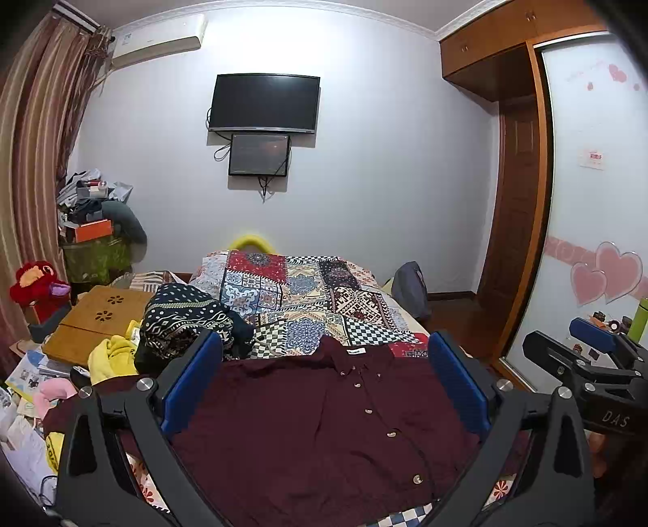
From the surface at <219, 176>, how far is the surface at <249, 453>? A rough figure will do. Reply in plain English.
163 cm
How far back from the lens is the surface at <398, 325>? A rough figure will do. Reply in plain English.
Close to 80 cm.
Which lies at the greater depth: the surface at <219, 176> or the surface at <412, 434>? Reply in plain English.
My answer is the surface at <219, 176>.
Less than 10 cm between the lens and the surface at <265, 444>? (yes/no)
No.
